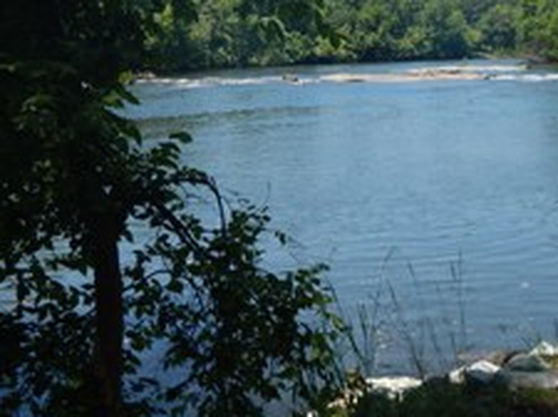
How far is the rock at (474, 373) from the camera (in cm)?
655.7
